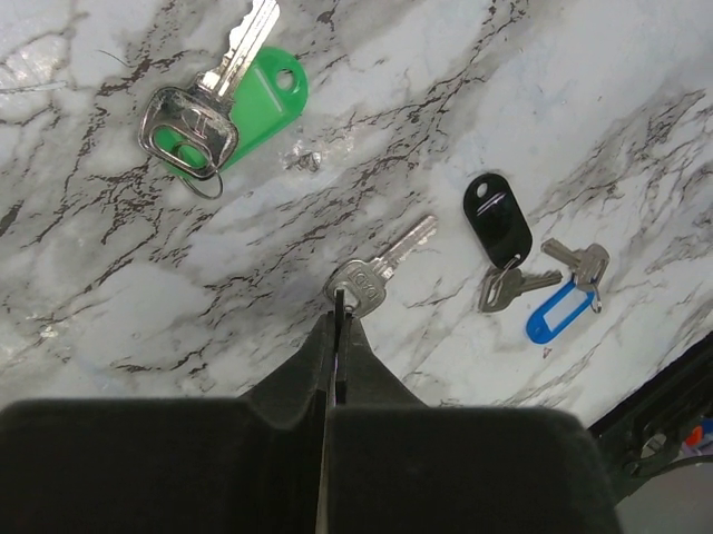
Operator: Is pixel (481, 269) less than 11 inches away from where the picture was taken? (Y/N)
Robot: Y
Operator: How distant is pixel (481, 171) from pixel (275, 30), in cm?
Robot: I'd say 9.5 centimetres.
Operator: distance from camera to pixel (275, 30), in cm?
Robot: Somewhere near 12.3 centimetres.
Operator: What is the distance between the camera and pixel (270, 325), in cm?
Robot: Close to 16.4 centimetres.
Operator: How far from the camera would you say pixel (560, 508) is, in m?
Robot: That's 0.029 metres.
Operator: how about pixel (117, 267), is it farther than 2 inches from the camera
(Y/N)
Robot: Y
